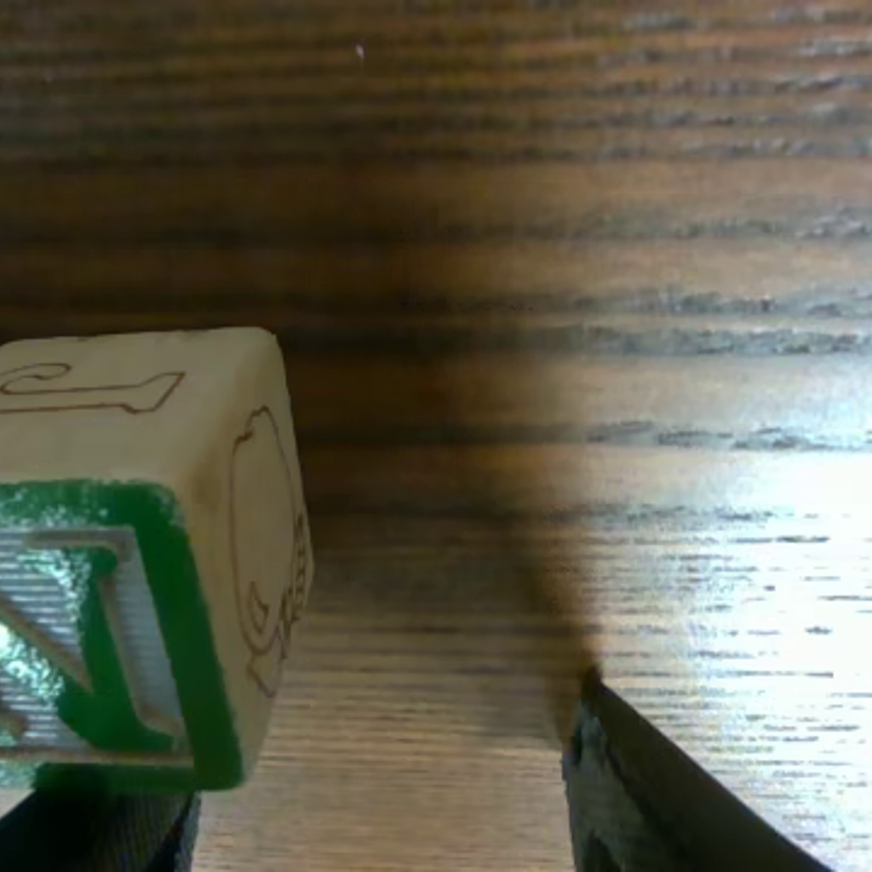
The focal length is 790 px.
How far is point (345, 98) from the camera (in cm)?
7.0
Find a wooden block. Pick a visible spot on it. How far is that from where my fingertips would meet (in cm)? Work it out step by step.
Where the fingertips would meet: at (378, 722), depth ~ 9.5 cm
Wooden block: at (61, 553), depth ~ 5.5 cm
Ahead = object depth - fingertip depth = 5.5 - 9.5 = -4.0 cm
Right of the fingertips ~ -2.2 cm
Down from the fingertips ~ -2.6 cm
Total distance = sqrt(ahead**2 + right**2 + down**2) = sqrt((-4.0)**2 + (-2.2)**2 + (-2.6)**2) = 5.3 cm
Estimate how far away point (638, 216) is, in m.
0.072
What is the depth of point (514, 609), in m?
0.091
